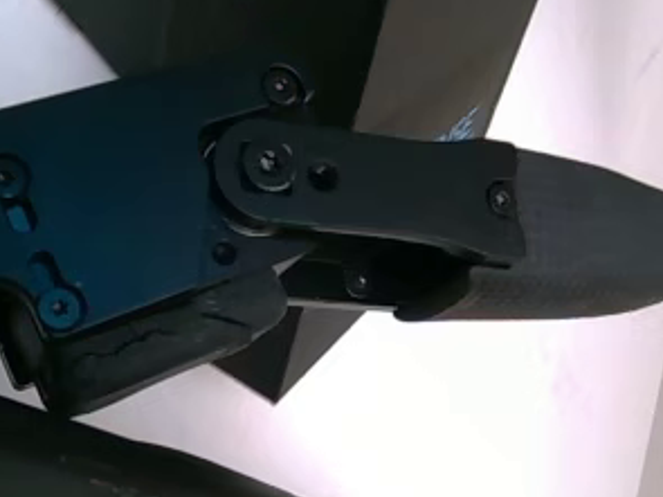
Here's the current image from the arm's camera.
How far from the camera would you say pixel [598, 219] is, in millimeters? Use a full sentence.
The scene depth at pixel [598, 219] is 106 mm.
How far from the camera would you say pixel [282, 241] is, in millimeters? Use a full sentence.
The scene depth at pixel [282, 241] is 88 mm.
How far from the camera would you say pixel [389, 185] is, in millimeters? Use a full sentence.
The scene depth at pixel [389, 185] is 92 mm.
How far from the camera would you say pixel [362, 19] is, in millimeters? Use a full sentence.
The scene depth at pixel [362, 19] is 134 mm.
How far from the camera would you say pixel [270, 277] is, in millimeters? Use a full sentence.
The scene depth at pixel [270, 277] is 87 mm.
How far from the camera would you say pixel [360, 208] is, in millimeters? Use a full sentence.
The scene depth at pixel [360, 208] is 90 mm.
